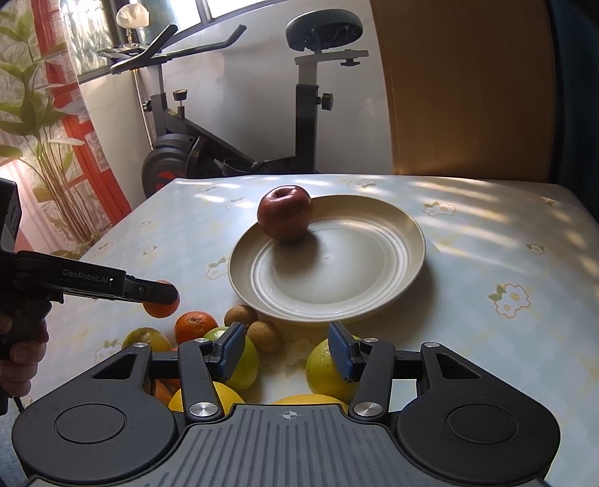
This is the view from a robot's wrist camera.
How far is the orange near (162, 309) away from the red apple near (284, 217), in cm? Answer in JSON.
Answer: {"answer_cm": 15.2}
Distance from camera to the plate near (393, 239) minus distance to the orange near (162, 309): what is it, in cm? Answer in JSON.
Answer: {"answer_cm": 4.9}
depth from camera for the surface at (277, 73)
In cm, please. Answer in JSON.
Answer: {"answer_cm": 92.3}
